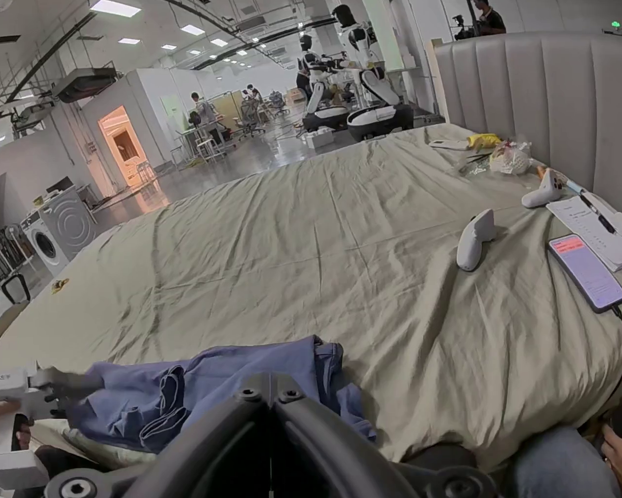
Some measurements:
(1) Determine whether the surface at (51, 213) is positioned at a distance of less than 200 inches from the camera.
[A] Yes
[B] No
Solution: A
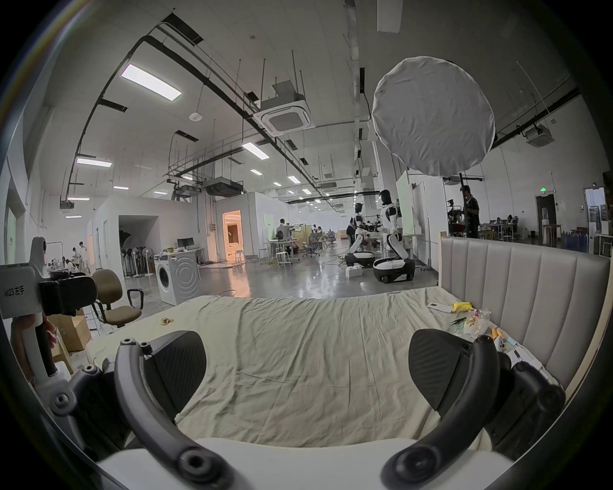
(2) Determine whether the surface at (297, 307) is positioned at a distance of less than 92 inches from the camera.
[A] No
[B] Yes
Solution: B
